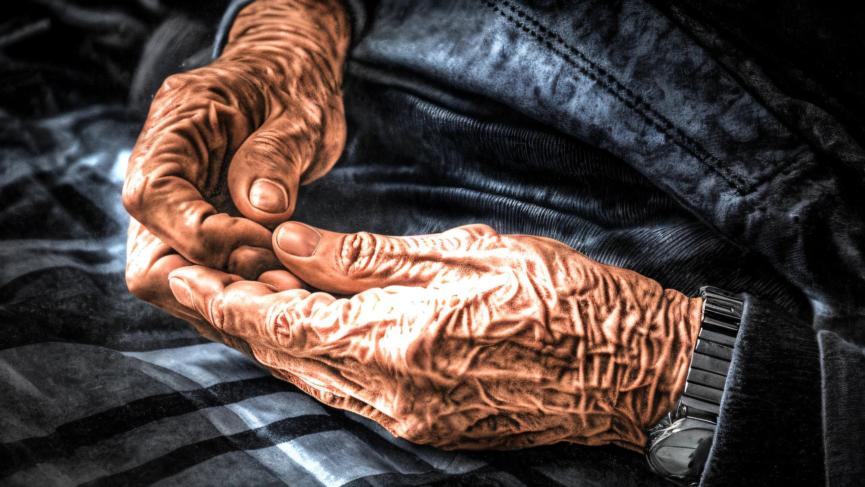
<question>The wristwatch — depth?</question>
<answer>About 0.190 m</answer>
